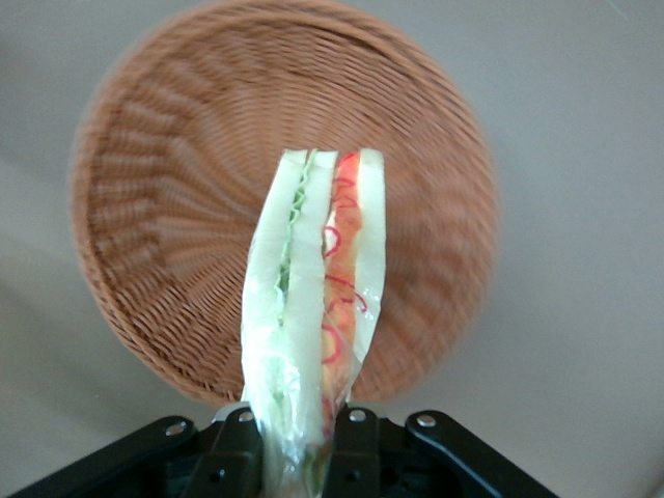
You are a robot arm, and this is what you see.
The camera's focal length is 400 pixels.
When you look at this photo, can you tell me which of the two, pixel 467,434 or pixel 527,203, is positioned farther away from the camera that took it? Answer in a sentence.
Of pixel 467,434 and pixel 527,203, the more distant from the viewpoint is pixel 527,203.
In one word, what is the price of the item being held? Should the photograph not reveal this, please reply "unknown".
Unknown
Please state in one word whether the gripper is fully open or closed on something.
Closed
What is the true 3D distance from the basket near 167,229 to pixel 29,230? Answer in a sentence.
The distance separating the basket near 167,229 and pixel 29,230 is roughly 5.4 inches.
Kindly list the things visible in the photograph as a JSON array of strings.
["wrapped sandwich", "woven basket", "black gripper", "grey surface"]
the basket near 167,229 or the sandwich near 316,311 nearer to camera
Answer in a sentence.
For the basket near 167,229 versus the sandwich near 316,311, closer to the camera is the sandwich.
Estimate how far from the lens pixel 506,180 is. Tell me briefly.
The depth of pixel 506,180 is 11.9 inches.
